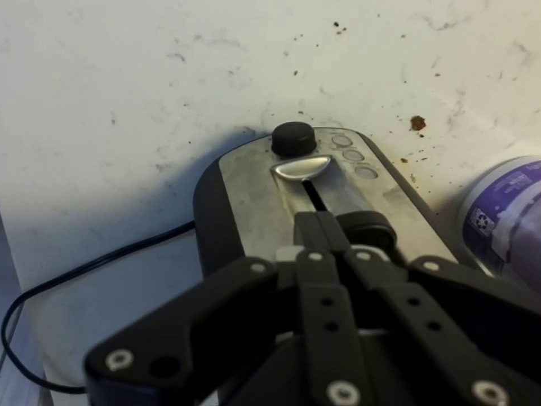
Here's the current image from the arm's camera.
> depth from camera for the black knob at [294, 140]
(Unit: cm) Number only.
25.7
> In three-dimensional space, how far apart are the lever at [369, 226] and the black knob at [294, 140]? (Unit: cm) Number only.
7.9
> What is the depth value of point [523, 198]? (Unit: cm) Number only.
34.1
> Checking: how far is the lever at [369, 226] from my camera right now? (Unit: cm) Number only.
20.7
